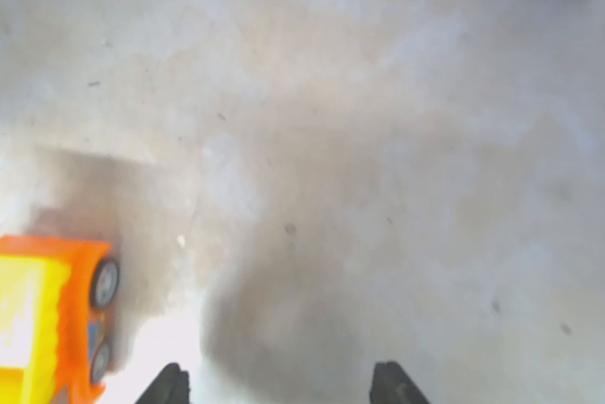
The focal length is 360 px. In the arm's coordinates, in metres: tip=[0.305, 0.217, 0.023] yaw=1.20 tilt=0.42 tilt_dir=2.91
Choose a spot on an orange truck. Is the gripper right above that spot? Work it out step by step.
Orange truck: at (11, 356)
Where the gripper would land: (303, 343)
Error right in the image ~ -0.067 m
Error up in the image ~ 0.008 m (measured in the arm's xy plane; from this camera angle, the point appears below the landing spot)
Image right, in the arm's axes = (cos(yaw), sin(yaw)) = (cos(1.20), sin(1.20)) = (0.362, 0.932)
Image up, in the arm's axes = (-sin(yaw), cos(yaw)) = (-0.932, 0.362)
Move = error right * image right + error up * image up = -0.067 * (0.362, 0.932) + 0.008 * (-0.932, 0.362) = (-0.032, -0.060) m
Goal = tip + move = (0.305, 0.217) + (-0.032, -0.060) = (0.273, 0.157) m
Distance to move = sqrt((-0.032)**2 + (-0.060)**2) = 0.068 m
Lined up (within 0.02 m)? 0.068 >= 0.02, so no
